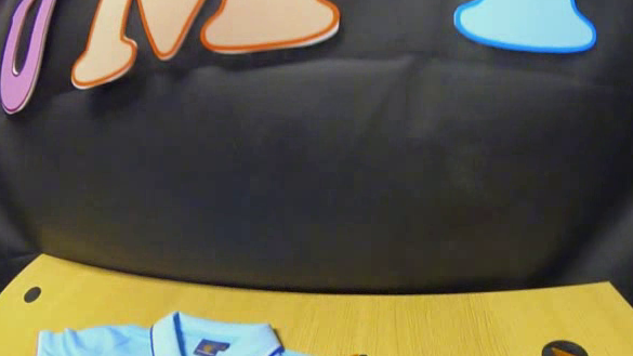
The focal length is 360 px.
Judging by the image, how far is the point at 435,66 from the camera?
320 mm

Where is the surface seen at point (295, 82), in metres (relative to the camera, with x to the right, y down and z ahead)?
(-0.027, -0.109, 0.347)

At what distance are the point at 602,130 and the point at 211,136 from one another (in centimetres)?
45.7

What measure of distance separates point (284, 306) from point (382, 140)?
261mm

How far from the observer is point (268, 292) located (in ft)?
1.468

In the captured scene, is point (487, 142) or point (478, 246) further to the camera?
point (478, 246)

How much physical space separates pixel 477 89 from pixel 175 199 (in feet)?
1.248

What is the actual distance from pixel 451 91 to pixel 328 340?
33.1 cm

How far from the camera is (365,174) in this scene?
366 millimetres

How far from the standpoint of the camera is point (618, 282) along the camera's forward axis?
0.367 meters

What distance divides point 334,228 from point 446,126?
179mm

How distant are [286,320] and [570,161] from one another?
1.340 ft

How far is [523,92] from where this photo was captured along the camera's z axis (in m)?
0.308

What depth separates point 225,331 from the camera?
37.0cm

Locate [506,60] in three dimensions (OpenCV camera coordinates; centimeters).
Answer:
(18.5, -14.7, 30.3)

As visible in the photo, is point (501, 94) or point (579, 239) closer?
point (501, 94)

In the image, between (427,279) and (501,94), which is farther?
(427,279)

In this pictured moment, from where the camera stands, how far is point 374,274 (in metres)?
0.409

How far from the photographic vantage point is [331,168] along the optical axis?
369mm

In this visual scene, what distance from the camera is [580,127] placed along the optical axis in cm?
30.6

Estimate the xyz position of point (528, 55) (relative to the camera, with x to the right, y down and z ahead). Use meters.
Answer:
(0.208, -0.156, 0.296)
